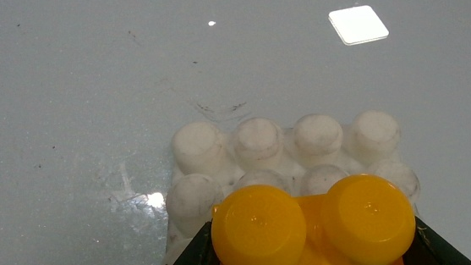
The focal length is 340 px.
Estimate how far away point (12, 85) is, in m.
0.23
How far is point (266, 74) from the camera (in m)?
0.23
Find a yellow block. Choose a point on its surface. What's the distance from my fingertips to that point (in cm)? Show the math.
Where the fingertips would meet: pixel (300, 218), depth ~ 10.2 cm
Yellow block: pixel (290, 251), depth ~ 8.4 cm
Ahead = object depth - fingertip depth = 8.4 - 10.2 = -1.8 cm
Right of the fingertips ~ -0.4 cm
Down from the fingertips ~ 0.5 cm
Distance = sqrt(ahead**2 + right**2 + down**2) = sqrt((-1.8)**2 + (-0.4)**2 + 0.5**2) = 1.9 cm
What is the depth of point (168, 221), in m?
0.16
